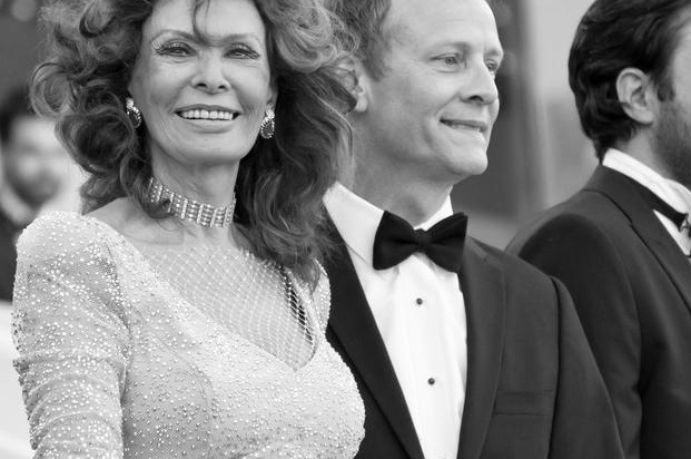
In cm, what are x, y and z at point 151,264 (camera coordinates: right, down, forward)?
(-29, 5, 531)

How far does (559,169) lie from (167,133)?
16326 millimetres

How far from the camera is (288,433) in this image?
5.11m

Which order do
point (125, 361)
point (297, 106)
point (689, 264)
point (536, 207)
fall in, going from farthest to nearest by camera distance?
point (536, 207), point (689, 264), point (297, 106), point (125, 361)

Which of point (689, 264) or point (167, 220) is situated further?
point (689, 264)

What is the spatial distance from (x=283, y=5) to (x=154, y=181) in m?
0.36

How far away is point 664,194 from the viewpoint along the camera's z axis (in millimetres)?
7314

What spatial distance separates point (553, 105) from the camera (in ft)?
73.3

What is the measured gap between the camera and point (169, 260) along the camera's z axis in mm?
5377

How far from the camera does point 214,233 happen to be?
5644 mm

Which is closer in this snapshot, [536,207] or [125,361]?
[125,361]

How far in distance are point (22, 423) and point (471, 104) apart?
4.39 m

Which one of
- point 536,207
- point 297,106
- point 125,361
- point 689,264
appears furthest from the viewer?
point 536,207

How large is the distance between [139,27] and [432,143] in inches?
46.0

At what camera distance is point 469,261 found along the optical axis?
252 inches

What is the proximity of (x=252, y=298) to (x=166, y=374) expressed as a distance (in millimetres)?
549

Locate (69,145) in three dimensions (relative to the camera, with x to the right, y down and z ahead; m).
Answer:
(-0.44, -0.13, 5.66)

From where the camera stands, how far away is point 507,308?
629cm

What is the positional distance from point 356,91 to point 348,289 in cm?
40

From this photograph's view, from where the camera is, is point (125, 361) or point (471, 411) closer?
point (125, 361)

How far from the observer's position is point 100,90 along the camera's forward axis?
5591mm

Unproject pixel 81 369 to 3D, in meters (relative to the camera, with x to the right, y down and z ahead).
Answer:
(-0.36, 0.19, 4.84)

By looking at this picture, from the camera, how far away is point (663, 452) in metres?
6.65
